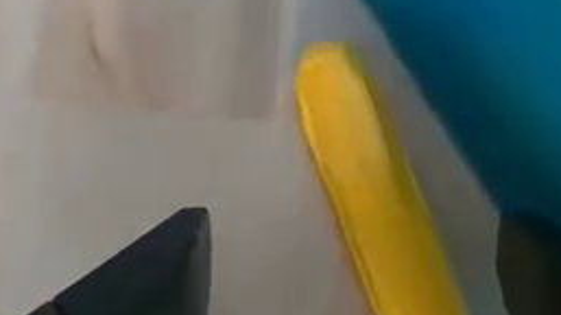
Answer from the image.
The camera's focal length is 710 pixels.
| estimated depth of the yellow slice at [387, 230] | 0.12 m. |
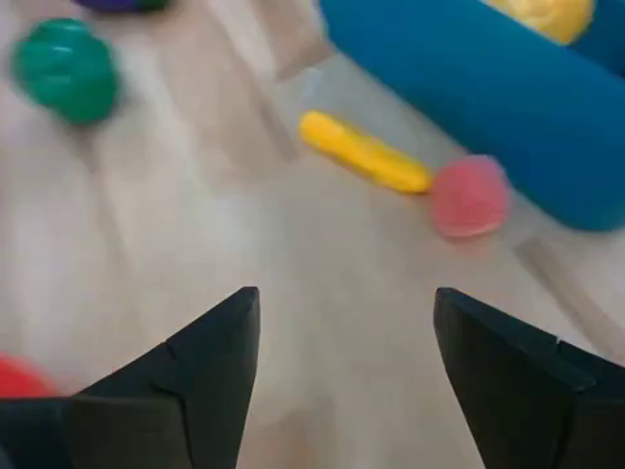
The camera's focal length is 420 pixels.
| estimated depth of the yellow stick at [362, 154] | 0.17 m. |
